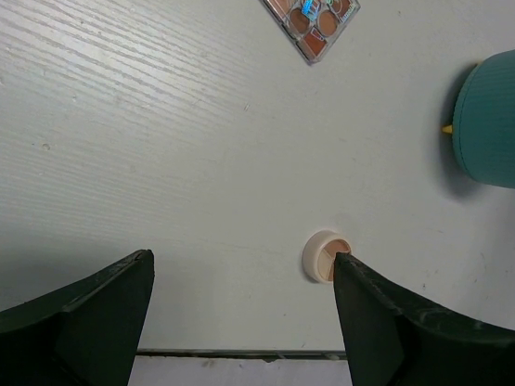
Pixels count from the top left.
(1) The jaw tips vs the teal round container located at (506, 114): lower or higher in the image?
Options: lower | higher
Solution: lower
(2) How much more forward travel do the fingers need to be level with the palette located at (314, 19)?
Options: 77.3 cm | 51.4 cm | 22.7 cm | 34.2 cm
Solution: 22.7 cm
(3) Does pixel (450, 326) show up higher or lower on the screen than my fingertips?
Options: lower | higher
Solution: lower
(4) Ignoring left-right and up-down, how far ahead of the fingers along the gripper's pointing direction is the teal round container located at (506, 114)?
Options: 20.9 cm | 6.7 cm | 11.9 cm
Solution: 20.9 cm
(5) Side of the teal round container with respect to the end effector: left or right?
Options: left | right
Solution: right
